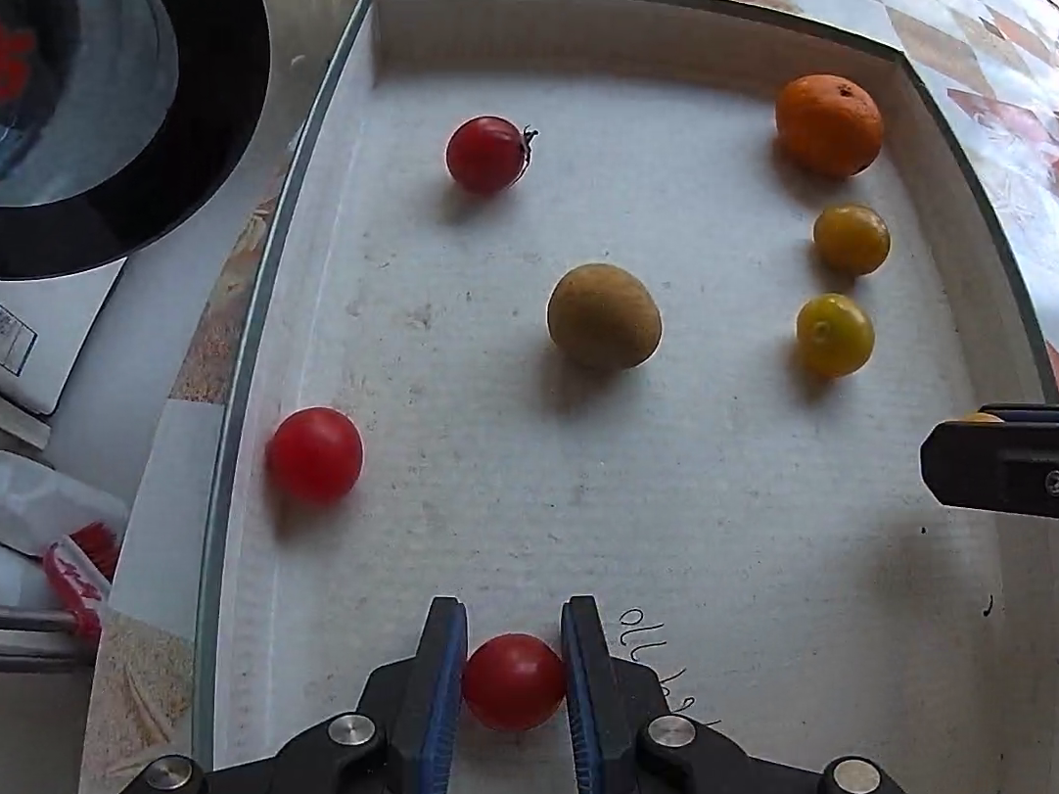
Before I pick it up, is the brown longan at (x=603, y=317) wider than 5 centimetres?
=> no
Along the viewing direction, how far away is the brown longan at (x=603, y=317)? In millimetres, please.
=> ~129 millimetres
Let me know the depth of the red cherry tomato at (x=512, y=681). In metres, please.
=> ~0.109 metres
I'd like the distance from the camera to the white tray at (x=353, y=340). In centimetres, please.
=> ~15.2 centimetres
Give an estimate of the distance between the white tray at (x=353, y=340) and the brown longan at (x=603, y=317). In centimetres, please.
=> ~6.6 centimetres
